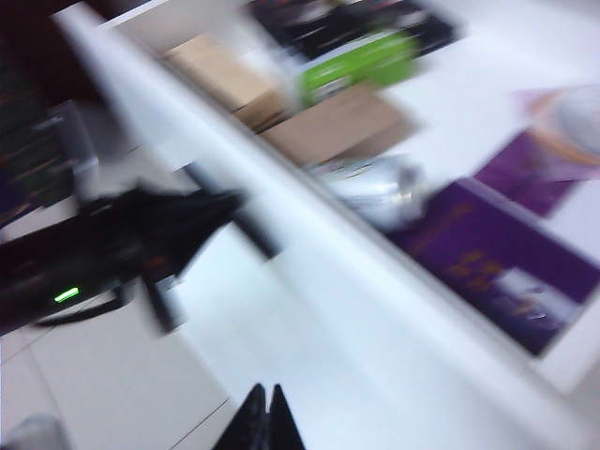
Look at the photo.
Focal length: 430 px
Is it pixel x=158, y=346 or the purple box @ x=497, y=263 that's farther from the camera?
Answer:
Pixel x=158, y=346
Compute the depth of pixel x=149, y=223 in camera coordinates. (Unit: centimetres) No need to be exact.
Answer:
29 cm
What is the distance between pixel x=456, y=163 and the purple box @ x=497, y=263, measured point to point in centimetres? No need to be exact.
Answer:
14 cm
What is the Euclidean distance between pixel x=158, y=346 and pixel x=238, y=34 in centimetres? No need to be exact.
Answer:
111 cm
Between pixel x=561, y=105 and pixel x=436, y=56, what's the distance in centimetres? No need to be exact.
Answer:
16 cm
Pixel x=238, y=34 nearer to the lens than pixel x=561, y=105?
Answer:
No
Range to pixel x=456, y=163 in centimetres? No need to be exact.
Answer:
46 cm
